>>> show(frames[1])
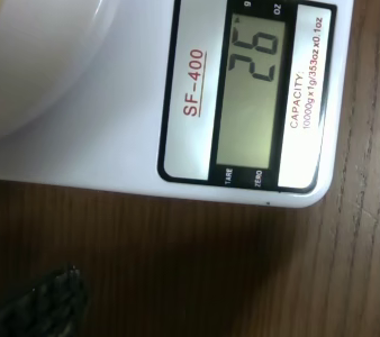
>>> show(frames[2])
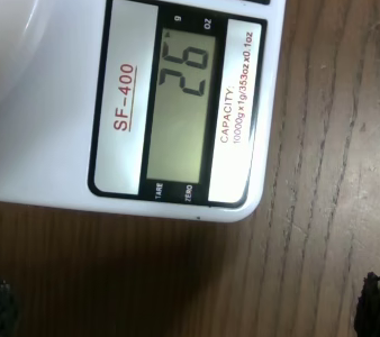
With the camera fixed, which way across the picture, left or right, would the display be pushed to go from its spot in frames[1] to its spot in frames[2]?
left
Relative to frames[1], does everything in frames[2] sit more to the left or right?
left
